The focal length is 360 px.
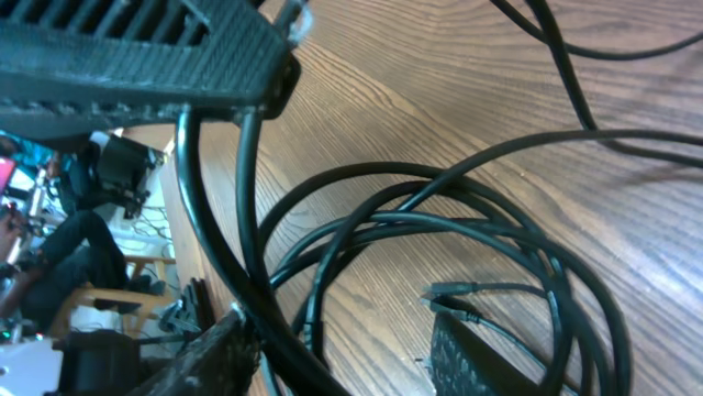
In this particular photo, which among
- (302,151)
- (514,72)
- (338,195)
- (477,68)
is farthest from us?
(302,151)

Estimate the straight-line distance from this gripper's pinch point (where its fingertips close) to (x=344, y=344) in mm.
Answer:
244

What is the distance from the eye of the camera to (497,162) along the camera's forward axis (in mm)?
275

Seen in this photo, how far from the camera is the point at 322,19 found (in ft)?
1.742

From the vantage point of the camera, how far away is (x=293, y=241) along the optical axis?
0.411 meters

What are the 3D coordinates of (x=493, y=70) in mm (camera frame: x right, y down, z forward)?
(124, -107, 302)

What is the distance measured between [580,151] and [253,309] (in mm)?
242

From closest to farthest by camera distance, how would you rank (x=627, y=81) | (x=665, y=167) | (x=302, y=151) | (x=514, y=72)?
(x=665, y=167) < (x=627, y=81) < (x=514, y=72) < (x=302, y=151)

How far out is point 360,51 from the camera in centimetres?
44.0

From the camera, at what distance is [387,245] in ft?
1.050

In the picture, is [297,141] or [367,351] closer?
[367,351]

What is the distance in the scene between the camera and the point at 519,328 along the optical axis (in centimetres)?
22.9

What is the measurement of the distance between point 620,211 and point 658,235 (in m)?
0.022

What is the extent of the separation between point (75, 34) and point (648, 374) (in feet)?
0.872

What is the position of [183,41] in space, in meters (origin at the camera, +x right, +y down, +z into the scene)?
(-0.032, -0.030, 0.069)

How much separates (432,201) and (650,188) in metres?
0.143

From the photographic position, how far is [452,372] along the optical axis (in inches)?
3.04

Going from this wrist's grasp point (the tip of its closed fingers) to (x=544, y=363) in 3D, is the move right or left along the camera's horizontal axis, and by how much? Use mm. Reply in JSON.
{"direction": "right", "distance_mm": 118}

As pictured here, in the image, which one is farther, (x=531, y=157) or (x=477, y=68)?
(x=477, y=68)

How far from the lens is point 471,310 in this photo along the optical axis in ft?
0.829

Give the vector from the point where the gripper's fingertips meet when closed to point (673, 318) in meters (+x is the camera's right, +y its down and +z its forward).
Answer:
(0.168, 0.028, 0.088)

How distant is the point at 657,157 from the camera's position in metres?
0.208

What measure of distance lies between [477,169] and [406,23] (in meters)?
0.210

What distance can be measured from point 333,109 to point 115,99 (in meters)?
0.381

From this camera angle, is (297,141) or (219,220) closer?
(297,141)

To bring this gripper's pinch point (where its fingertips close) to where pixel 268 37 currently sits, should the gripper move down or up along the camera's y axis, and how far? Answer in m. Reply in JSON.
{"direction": "up", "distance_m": 0.066}

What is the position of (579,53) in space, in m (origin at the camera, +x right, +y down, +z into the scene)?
(0.169, -0.104, 0.258)
